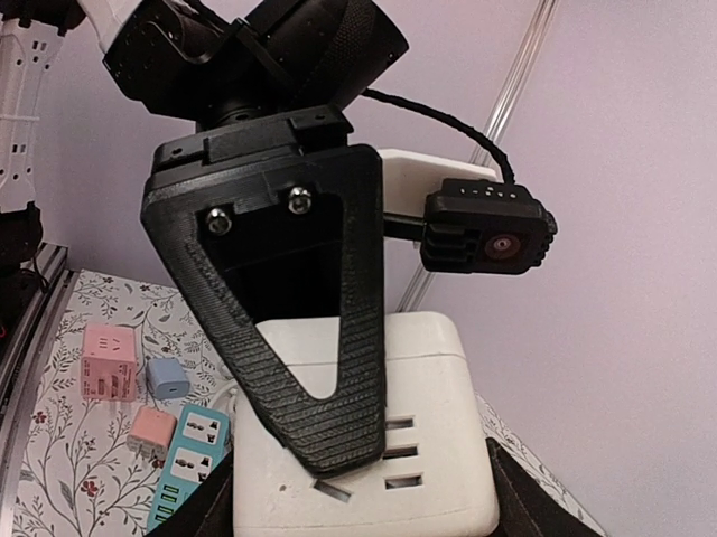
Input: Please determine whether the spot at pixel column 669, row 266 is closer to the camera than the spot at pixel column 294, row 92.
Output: Nope
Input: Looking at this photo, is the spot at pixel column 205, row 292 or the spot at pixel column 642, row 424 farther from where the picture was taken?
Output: The spot at pixel column 642, row 424
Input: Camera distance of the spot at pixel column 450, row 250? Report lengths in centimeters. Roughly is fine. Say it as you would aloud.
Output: Fifteen centimetres
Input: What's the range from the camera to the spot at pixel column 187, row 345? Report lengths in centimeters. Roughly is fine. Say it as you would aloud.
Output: Forty-eight centimetres
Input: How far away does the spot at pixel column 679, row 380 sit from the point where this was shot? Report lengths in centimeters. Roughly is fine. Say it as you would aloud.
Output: Thirty-nine centimetres
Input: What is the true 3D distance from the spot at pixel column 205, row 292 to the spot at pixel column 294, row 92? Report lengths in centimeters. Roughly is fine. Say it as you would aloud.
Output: Eleven centimetres
